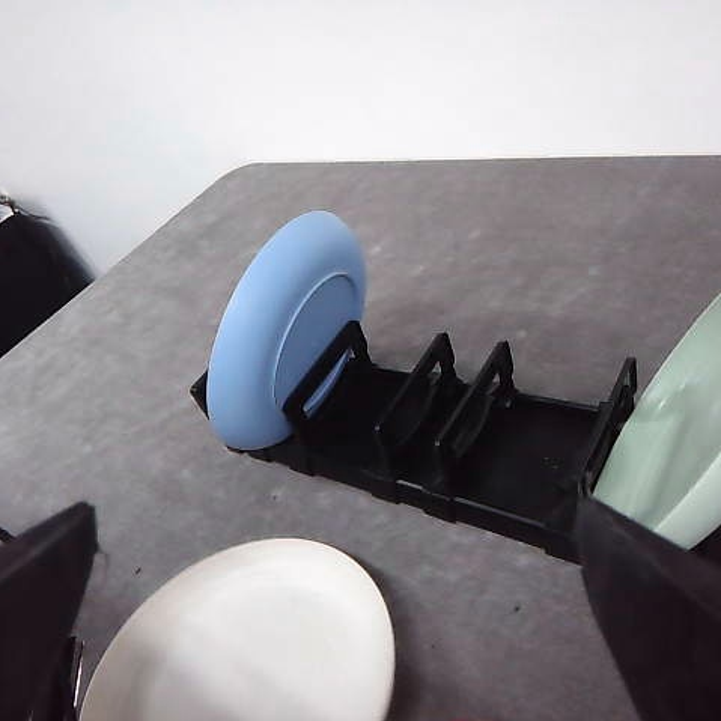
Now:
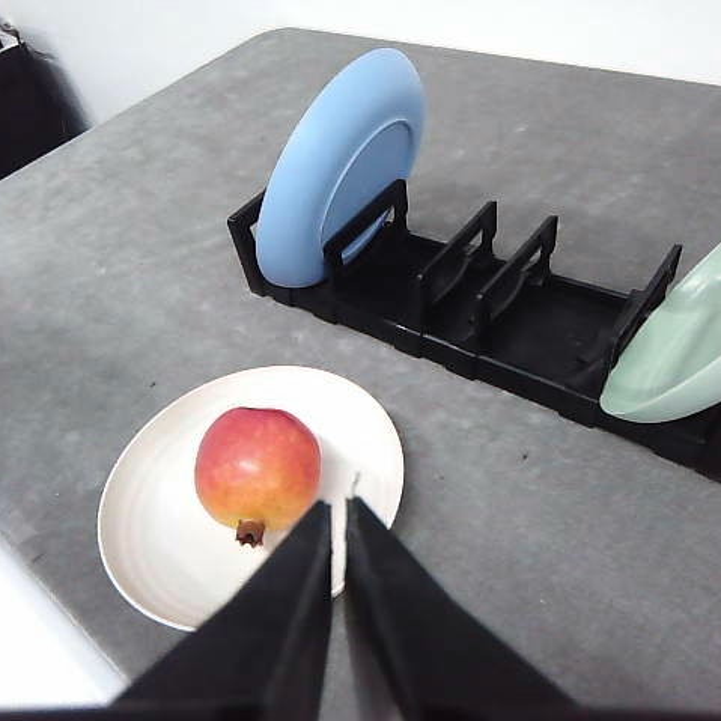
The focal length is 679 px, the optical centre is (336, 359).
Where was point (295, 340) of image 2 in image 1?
[274, 500]
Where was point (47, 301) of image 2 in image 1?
[36, 490]
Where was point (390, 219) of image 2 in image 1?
[352, 356]
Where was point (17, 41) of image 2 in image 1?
[12, 211]
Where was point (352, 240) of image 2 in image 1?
[313, 391]
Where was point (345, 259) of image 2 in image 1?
[309, 411]
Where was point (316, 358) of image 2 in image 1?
[296, 519]
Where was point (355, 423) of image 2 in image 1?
[337, 594]
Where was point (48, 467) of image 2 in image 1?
hidden
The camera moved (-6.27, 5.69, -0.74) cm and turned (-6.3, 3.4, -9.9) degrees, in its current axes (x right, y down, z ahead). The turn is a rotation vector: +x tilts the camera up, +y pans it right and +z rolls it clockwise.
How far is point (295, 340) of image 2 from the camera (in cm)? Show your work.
Match in image 1: (274, 500)
Lens distortion: small
Without the rotation = (274, 500) rotated by (6.3, -3.4, 9.9) degrees = (218, 409)
Parallax in x = 218 - 295 = -77 px
Pixels from centre = 218 - 336 = -118 px
Depth = (focal length * move right - pixels from centre * move ahead) / parallax = (679 * (-6.27) - (-118) * (-0.74)) / (-77) = (-4257.33 - 87.32) / (-77) = -4344.65 / (-77) = 56.4 cm
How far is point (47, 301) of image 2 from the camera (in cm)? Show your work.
Match in image 1: (36, 490)
Lens distortion: small
Without the rotation = (36, 490) rotated by (6.3, -3.4, 9.9) degrees = (-22, 359)
Parallax in x = -22 - 47 = -69 px
Pixels from centre = -22 - 336 = -358 px
Depth = (focal length * move right - pixels from centre * move ahead) / parallax = (679 * (-6.27) - (-358) * (-0.74)) / (-69) = (-4257.33 - 264.92) / (-69) = -4522.25 / (-69) = 65.5 cm
